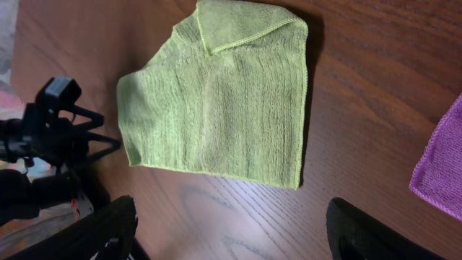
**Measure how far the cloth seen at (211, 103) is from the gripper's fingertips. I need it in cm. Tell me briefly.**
Looks like 21.7 cm.

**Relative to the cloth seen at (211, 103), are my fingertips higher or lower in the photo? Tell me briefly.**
The fingertips are lower in the photo.

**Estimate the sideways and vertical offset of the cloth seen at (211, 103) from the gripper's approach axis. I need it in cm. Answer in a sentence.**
Move 2.4 cm left and 2.4 cm down.

